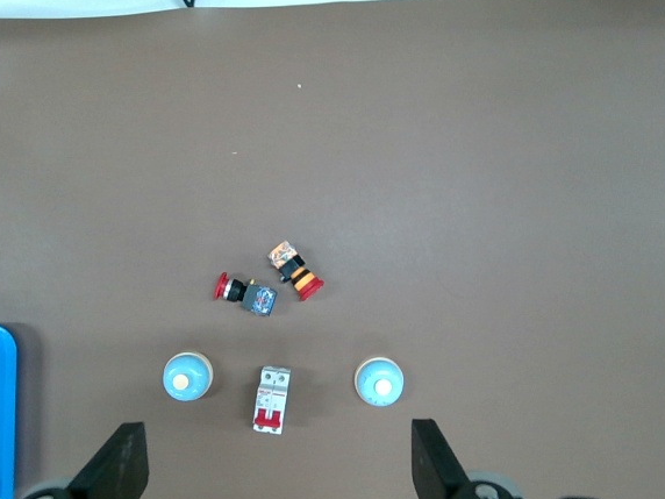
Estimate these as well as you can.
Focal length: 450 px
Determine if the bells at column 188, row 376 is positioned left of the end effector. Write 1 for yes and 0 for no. 1
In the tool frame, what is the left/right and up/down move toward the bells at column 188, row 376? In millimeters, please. left by 136 mm, down by 126 mm
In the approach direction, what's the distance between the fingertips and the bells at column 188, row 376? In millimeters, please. 390 mm
